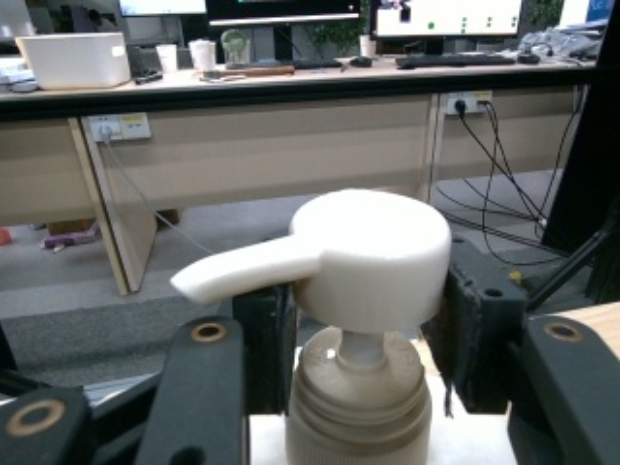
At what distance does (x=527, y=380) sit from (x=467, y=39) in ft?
6.13

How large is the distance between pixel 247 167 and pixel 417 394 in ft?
4.79

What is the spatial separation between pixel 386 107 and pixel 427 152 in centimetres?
23.4

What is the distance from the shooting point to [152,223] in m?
1.98

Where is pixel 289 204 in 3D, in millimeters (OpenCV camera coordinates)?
(-111, -156, 2351)

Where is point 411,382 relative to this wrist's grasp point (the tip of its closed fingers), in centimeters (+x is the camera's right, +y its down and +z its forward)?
(0.8, 2.4, -2.4)

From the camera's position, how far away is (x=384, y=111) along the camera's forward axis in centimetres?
147.3

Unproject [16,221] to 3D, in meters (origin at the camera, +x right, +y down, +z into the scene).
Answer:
(-0.999, -0.036, 1.458)

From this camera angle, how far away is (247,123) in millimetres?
1428

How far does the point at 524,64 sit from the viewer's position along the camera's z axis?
1497mm

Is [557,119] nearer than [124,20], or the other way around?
[557,119]

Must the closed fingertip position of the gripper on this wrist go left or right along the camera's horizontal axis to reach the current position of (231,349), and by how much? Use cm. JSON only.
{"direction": "left", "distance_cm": 2.6}

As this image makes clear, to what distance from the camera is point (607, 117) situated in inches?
45.24

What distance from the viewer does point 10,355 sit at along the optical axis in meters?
1.08

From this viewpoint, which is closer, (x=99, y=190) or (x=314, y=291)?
(x=314, y=291)

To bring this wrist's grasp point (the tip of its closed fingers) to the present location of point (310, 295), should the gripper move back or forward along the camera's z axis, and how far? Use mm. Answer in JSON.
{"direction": "back", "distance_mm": 33}

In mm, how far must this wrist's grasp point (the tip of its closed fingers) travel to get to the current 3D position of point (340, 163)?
1457

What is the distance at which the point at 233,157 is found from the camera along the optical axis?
1.48 meters

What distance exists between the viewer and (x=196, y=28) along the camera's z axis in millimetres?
3572

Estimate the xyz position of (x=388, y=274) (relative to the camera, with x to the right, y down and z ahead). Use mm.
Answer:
(14, 7, 74)

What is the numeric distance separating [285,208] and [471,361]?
2.26m

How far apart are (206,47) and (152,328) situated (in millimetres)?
1029

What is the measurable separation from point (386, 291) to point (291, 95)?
0.90 m

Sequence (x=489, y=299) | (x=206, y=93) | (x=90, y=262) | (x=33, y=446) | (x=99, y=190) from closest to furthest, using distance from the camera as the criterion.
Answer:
(x=33, y=446)
(x=489, y=299)
(x=206, y=93)
(x=99, y=190)
(x=90, y=262)

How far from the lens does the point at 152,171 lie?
1456 millimetres

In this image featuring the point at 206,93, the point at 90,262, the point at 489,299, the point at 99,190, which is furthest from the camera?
the point at 90,262
